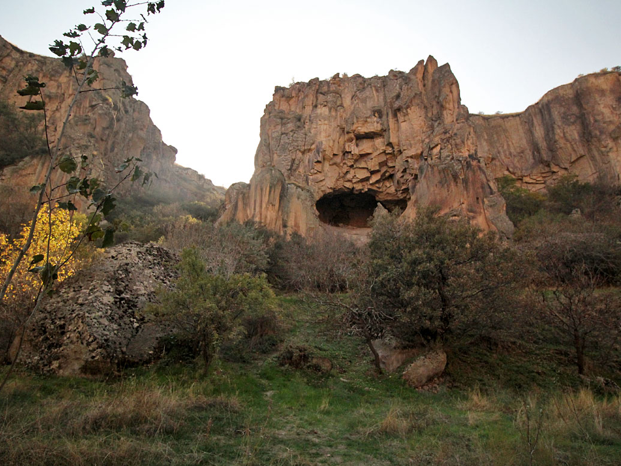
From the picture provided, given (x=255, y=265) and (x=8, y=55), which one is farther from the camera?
(x=8, y=55)

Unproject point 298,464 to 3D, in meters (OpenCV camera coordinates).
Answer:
(-0.15, 2.83, 4.58)

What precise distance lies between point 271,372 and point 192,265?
3.47m

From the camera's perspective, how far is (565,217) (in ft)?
84.5

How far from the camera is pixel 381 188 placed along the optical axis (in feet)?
120

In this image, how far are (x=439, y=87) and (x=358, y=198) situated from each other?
12915mm

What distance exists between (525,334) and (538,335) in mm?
1453

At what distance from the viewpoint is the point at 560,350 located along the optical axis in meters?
12.0

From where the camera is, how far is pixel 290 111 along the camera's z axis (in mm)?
40124

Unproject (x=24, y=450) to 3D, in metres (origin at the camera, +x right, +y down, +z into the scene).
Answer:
(-2.92, 2.22, 3.80)

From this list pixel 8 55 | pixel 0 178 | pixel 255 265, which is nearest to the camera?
pixel 255 265

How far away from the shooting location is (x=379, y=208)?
71.5 ft

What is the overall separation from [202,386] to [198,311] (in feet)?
5.14

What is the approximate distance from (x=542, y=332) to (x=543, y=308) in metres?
2.38

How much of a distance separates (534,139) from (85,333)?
45.6 metres

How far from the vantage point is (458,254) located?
10652 mm

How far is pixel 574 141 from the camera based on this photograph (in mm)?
37844

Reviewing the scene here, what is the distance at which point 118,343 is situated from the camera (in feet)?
28.7

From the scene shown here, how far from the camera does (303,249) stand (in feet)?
78.8

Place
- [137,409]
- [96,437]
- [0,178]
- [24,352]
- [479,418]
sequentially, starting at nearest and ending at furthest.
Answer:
1. [96,437]
2. [137,409]
3. [479,418]
4. [24,352]
5. [0,178]

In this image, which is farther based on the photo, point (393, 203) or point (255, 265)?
point (393, 203)

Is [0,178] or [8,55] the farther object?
[8,55]

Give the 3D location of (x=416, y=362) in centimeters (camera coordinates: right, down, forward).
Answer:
(283, 344, 999)
